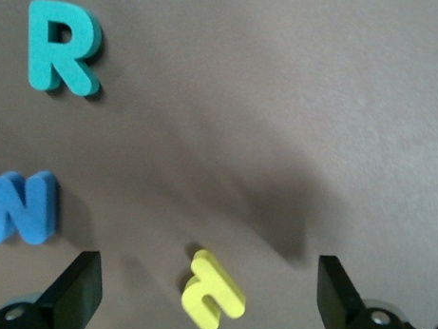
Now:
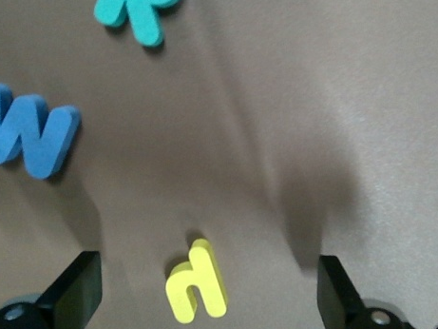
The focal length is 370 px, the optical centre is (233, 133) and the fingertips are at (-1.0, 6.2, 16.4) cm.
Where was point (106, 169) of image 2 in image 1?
[95, 215]
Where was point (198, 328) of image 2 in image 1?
out of view
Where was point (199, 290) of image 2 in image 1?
[214, 299]
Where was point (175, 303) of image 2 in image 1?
[196, 315]
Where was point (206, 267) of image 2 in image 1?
[213, 276]
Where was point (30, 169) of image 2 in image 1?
[28, 238]
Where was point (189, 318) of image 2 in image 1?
[214, 326]
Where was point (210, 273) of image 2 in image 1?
[219, 280]
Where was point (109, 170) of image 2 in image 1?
[97, 215]
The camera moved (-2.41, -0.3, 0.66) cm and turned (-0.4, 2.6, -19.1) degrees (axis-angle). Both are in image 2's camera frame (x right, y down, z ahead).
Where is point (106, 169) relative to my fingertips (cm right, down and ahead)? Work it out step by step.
Same point in image 1: (95, 215)
Lens distortion: small
Corrected for the turn = (95, 215) rotated by (0.4, -2.6, 19.1) degrees = (57, 161)
Disparity in x = 57 - 106 = -49 px
Pixels from centre = 57 - 233 = -176 px
Depth = (focal length * move right - pixels from centre * move ahead) / disparity = (370 * (-2.41) - (-176) * 0.66) / (-49) = (-891.7 - (-116.16)) / (-49) = -775.54 / (-49) = 15.8 cm
Right of the camera = (x - centre x) * depth / focal length = (106 - 233) * 15.8 / 370 = -5.4 cm
Down from the camera = (y - centre y) * depth / focal length = (169 - 133) * 15.8 / 370 = 1.5 cm
From the fingertips = (right, down, depth) - fingertips = (-5.4, 1.5, 15.8) - (-1.0, 6.2, 16.4) = (-4.4, -4.7, -0.6) cm
Between the fingers? no
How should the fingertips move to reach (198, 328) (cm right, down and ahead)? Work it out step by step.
Same point in image 1: out of view, so can't triangulate
Depth ≈ 16.4 cm
Right of the camera = (x - centre x) * depth / focal length = (198 - 233) * 16.4 / 370 = -1.6 cm
Down from the camera = (y - centre y) * depth / focal length = (328 - 133) * 16.4 / 370 = 8.6 cm
From the fingertips = (right, down, depth) - fingertips = (-1.6, 8.6, 16.4) - (-1.0, 6.2, 16.4) = (-0.6, 2.4, 0.0) cm
Between the fingers? no
